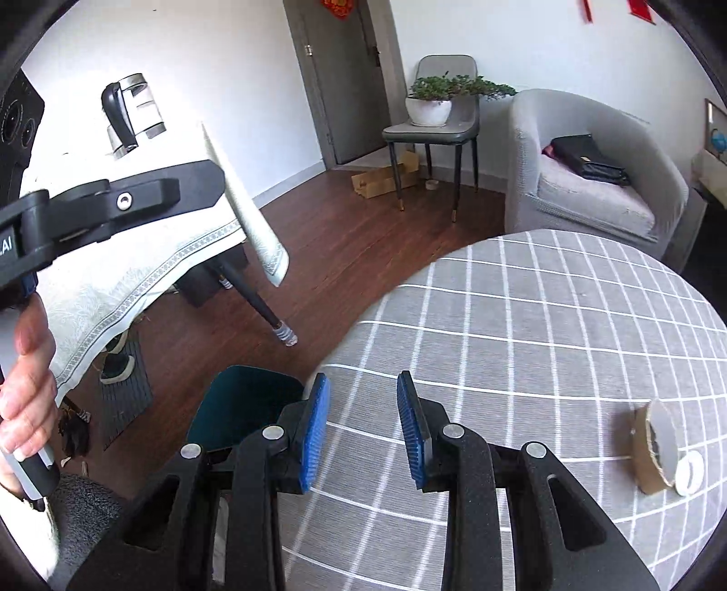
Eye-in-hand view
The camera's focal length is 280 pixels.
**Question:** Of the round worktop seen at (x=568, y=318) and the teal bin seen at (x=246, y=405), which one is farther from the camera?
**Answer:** The teal bin, by depth.

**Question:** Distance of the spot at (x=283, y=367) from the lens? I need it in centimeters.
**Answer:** Roughly 84.0 cm from the viewpoint.

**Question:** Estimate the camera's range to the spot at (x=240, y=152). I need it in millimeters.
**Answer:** Estimated at 1567 mm.

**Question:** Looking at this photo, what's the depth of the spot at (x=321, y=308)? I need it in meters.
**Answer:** I'd estimate 0.994 m.

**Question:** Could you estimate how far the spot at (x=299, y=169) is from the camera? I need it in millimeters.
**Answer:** Somewhere near 1996 mm.

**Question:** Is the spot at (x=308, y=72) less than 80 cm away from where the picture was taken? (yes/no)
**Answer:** no

